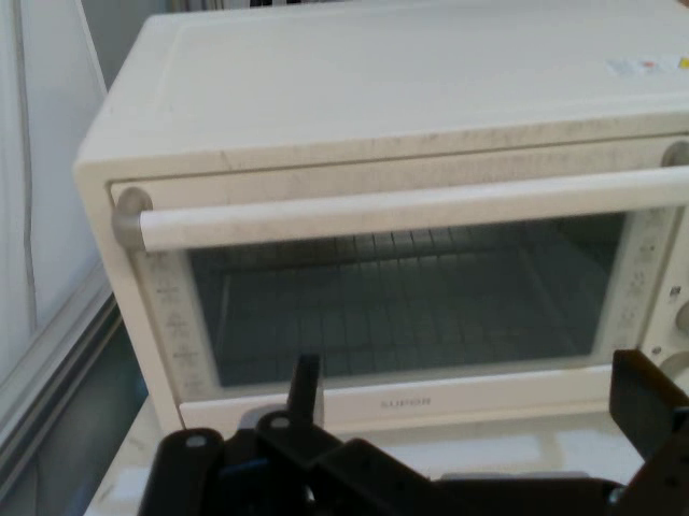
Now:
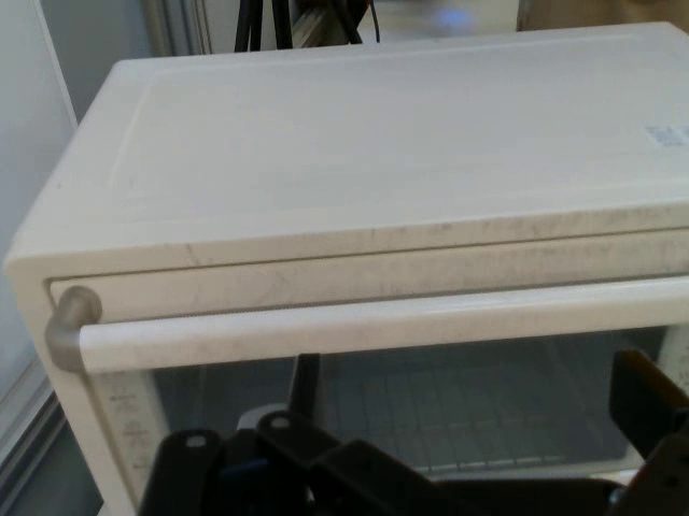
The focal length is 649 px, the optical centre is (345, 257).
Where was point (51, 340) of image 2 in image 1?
[116, 224]
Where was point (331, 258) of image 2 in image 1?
[338, 164]
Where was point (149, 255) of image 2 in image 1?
[190, 160]
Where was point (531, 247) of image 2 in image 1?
[503, 155]
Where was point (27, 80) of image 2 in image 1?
[60, 39]
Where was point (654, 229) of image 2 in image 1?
[604, 138]
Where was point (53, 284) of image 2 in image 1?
[113, 186]
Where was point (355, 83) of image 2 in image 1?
[359, 30]
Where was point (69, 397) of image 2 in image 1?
[122, 288]
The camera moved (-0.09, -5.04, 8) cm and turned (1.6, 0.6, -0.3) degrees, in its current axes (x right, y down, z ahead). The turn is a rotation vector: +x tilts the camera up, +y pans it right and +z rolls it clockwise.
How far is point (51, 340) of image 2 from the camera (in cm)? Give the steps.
Same point in image 1: (116, 224)
Lens distortion: small
Without the rotation = (116, 224) rotated by (-1.6, -0.6, 0.3) degrees = (109, 241)
Parallax in y = 241 - 340 = -99 px
Pixels from centre = 241 - 257 = -16 px
Depth = (focal length · move down - pixels from centre · move ahead) / parallax = (649 · (-5.04) - (-16) · 8) / (-99) = (-3270.96 - (-128)) / (-99) = -3142.96 / (-99) = 31.7 cm
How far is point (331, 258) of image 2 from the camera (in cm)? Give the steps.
Same point in image 1: (338, 164)
Lens distortion: small
Without the rotation = (338, 164) rotated by (-1.6, -0.6, 0.3) degrees = (332, 182)
Parallax in y = 182 - 258 = -76 px
Pixels from centre = 182 - 257 = -75 px
Depth = (focal length · move down - pixels from centre · move ahead) / parallax = (649 · (-5.04) - (-75) · 8) / (-76) = (-3270.96 - (-600)) / (-76) = -2670.96 / (-76) = 35.1 cm
